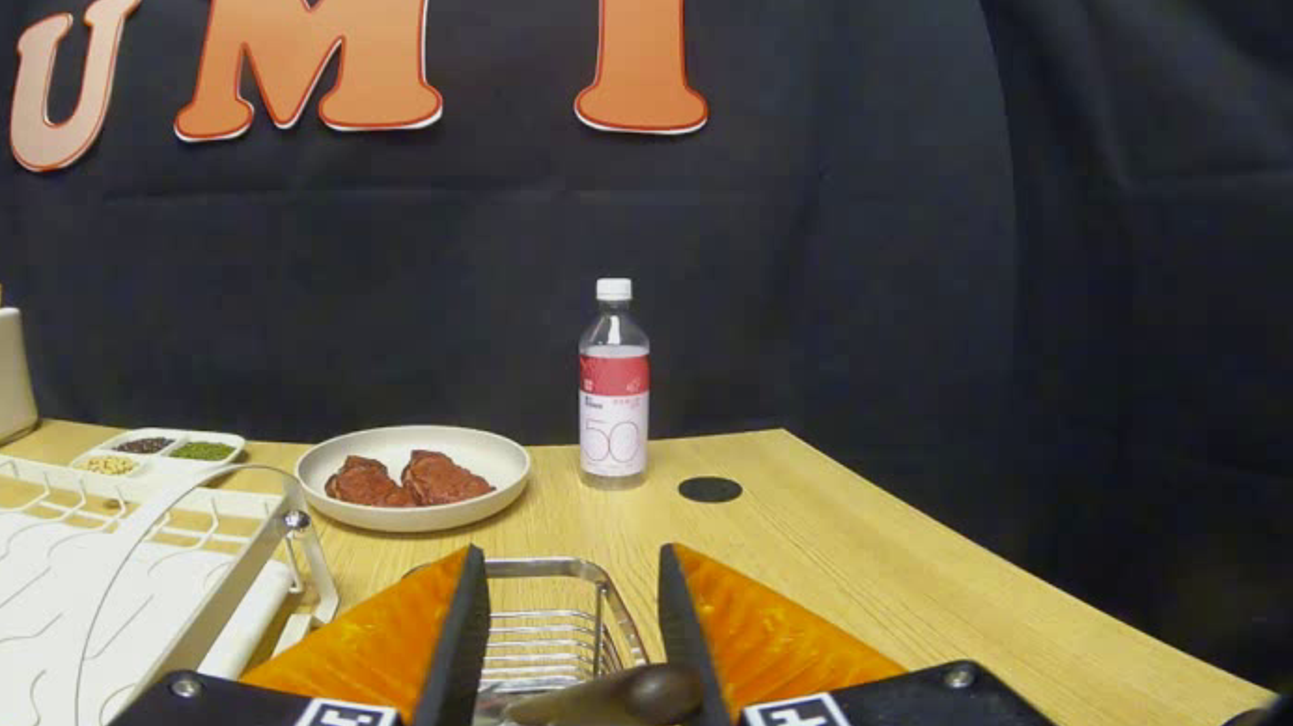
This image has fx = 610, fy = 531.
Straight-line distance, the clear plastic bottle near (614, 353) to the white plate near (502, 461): 15.2 centimeters.
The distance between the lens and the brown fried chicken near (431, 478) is 47.9 centimeters.
